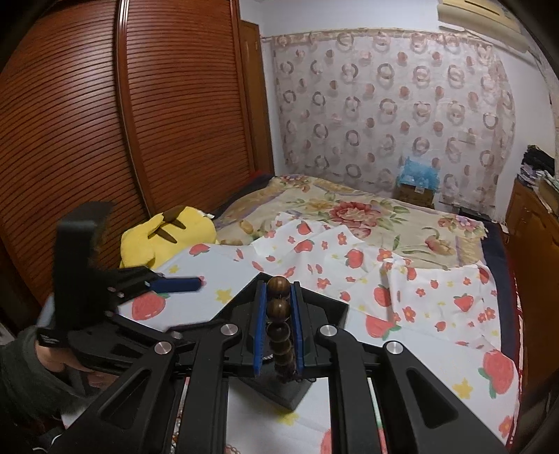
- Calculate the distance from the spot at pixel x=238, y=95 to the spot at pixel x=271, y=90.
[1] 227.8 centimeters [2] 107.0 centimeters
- [2] 107.0 centimeters
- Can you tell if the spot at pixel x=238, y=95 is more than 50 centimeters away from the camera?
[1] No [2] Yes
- [2] Yes
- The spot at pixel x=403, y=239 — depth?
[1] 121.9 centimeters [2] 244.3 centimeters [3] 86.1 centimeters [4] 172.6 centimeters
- [3] 86.1 centimeters
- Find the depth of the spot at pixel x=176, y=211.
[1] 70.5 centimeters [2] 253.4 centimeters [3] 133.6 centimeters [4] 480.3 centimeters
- [1] 70.5 centimeters
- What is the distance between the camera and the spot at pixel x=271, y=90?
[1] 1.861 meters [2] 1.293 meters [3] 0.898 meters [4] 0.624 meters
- [1] 1.861 meters
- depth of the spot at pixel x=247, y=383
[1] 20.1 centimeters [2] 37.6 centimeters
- [1] 20.1 centimeters
